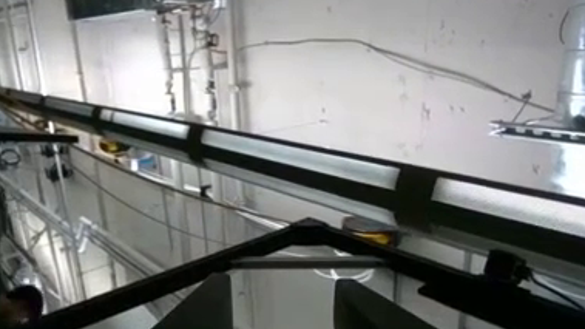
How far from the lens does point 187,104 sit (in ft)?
11.719

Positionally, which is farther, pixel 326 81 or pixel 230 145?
pixel 326 81

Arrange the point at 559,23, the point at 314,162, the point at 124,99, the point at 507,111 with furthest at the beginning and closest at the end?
the point at 124,99 → the point at 507,111 → the point at 559,23 → the point at 314,162

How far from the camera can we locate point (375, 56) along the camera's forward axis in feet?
8.415

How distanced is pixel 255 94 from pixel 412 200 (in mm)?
1939

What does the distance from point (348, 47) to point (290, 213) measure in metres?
0.941

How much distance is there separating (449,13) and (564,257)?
1.423m

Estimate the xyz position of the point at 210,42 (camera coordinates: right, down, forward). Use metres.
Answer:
(-0.545, -0.797, 3.334)

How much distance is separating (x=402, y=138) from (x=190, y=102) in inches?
65.33

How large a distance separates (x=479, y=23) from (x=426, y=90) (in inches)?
13.73

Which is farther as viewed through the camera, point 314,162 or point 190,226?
point 190,226

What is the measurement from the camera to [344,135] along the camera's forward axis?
2.766 meters

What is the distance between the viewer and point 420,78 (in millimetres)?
2403

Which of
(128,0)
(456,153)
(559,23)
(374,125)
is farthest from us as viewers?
(128,0)

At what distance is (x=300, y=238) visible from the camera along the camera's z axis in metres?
1.127

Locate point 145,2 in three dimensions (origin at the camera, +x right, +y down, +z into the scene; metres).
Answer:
(-0.982, -1.078, 3.355)

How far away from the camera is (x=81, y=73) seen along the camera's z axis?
184.22 inches

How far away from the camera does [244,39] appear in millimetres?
3256

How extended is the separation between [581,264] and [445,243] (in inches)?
15.41

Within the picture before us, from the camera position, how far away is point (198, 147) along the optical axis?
2354mm

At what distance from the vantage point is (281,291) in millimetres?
3447

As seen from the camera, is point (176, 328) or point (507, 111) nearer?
point (176, 328)

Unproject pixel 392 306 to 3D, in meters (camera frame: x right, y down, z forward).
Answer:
(0.018, 0.025, 0.089)
